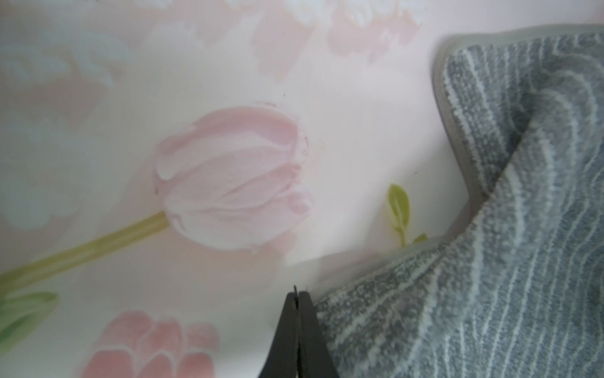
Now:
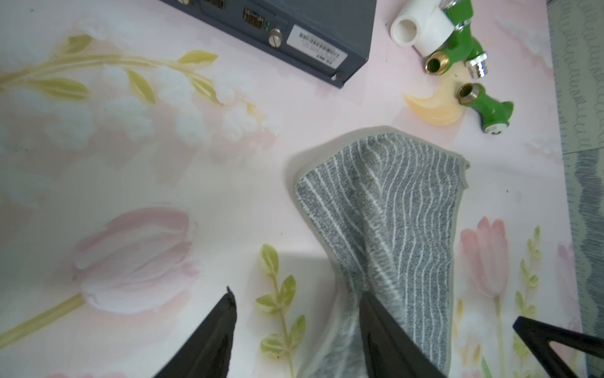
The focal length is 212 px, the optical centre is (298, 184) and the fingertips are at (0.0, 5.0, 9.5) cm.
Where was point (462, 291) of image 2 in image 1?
out of view
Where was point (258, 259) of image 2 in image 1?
[383, 203]
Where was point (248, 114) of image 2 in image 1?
out of view
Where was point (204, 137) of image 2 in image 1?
[321, 14]
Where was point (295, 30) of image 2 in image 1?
out of view
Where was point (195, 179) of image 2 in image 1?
[307, 71]
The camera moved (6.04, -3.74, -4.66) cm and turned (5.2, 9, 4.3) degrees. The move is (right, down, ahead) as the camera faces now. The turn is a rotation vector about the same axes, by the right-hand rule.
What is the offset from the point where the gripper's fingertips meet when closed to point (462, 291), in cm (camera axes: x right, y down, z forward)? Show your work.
Match in image 1: out of view, so can't triangulate
Depth ≈ 24.3 cm
Right of the camera ≈ 18.9 cm
Down from the camera ≈ 11.5 cm
Offset = (right, down, depth) − fingertips = (18.9, 11.5, 24.3) − (0.0, 5.0, 9.5) = (18.9, 6.5, 14.8) cm
Between the fingers? no
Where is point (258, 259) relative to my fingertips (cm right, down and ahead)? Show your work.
Match in image 1: (383, 203)
Lens distortion: small
Without the rotation = (383, 203) rotated by (-5.2, -9, -4.3) degrees = (349, 216)
Parallax in x = 349 − 258 = 91 px
Pixels from centre = 349 − 298 = 51 px
Depth = (focal length × move right − pixels from centre × move ahead) ÷ parallax = (212 × 6.04 − 51 × (-4.66)) ÷ 91 = (1280.48 − (-237.66)) ÷ 91 = 1518.14 ÷ 91 = 16.7 cm
Right of the camera ≈ -3.2 cm
Down from the camera ≈ 5.5 cm
Offset = (right, down, depth) − fingertips = (-3.2, 5.5, 16.7) − (0.0, 5.0, 9.5) = (-3.2, 0.5, 7.2) cm
Between the fingers? no
